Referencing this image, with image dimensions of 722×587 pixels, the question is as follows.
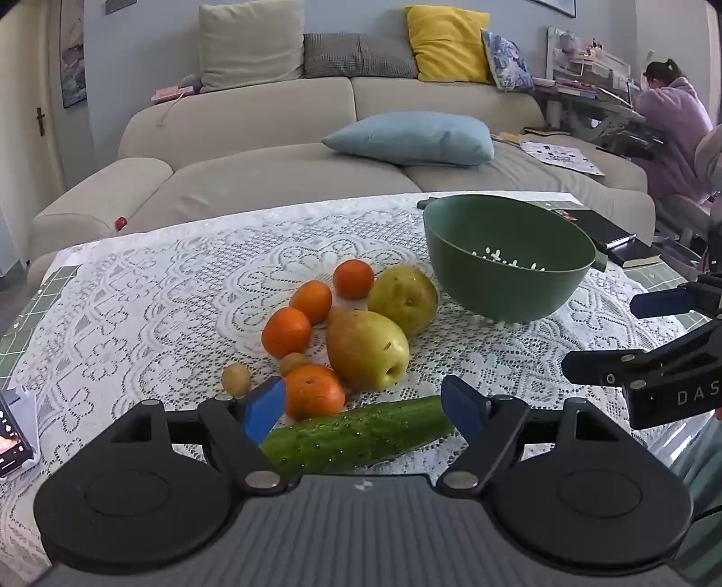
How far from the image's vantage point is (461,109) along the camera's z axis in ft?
4.121

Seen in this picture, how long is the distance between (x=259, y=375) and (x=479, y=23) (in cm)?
173.3

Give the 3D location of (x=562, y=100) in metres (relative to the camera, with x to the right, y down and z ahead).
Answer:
(1.040, -1.046, 1.291)

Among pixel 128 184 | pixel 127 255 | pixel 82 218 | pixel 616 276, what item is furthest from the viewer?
pixel 128 184

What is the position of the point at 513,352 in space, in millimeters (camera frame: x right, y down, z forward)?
(142, 48, 293)

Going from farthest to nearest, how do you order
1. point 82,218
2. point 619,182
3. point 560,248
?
1. point 619,182
2. point 82,218
3. point 560,248

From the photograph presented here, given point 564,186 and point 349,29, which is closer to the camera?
point 564,186

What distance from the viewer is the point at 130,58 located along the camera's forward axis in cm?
91.8

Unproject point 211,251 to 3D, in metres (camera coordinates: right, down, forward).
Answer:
(-0.226, -0.074, 0.465)

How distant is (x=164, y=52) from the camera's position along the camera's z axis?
958 millimetres

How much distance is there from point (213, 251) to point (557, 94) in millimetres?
1729

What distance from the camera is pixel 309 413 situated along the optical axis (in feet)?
0.714

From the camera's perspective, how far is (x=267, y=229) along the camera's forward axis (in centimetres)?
52.0

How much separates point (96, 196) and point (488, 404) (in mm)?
991

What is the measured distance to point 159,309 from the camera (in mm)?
350

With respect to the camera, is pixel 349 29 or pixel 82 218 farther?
pixel 349 29

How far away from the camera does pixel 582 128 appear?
132.3 cm

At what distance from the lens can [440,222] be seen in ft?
1.261

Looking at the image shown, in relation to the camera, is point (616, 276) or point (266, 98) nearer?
point (616, 276)

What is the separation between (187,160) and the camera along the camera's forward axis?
1083 mm

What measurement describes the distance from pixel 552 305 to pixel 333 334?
20.8 centimetres

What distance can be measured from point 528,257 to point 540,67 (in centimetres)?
175.8

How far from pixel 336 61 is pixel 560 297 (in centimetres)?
131.6
